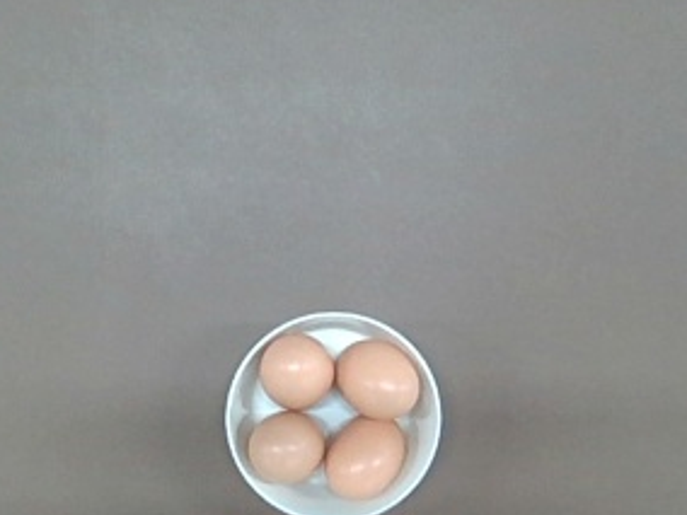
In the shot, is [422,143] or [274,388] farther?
[422,143]

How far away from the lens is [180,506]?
0.559 m

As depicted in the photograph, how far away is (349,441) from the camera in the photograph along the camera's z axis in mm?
519

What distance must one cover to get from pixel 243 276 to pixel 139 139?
0.101 m

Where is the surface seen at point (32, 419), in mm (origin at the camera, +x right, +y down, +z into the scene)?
(-188, 98, 553)

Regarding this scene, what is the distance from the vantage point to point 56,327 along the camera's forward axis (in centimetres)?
55.4

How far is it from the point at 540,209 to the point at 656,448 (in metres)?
0.165

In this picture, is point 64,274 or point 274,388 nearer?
point 274,388

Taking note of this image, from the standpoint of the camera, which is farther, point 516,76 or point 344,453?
point 516,76

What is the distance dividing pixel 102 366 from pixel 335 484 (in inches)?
6.24

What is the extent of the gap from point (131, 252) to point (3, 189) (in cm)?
8.3

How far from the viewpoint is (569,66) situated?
568mm

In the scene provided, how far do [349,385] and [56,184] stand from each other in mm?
209

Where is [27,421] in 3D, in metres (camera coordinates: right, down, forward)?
(-0.191, 0.100, 0.553)

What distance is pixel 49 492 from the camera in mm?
554

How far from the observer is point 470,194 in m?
0.566

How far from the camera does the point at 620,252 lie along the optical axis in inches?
22.49

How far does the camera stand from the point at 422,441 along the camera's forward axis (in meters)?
0.528

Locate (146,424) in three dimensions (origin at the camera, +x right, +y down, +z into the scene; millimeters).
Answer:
(-120, 101, 557)

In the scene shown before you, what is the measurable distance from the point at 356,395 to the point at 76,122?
0.749ft

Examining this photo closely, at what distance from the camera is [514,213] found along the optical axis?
22.34 inches
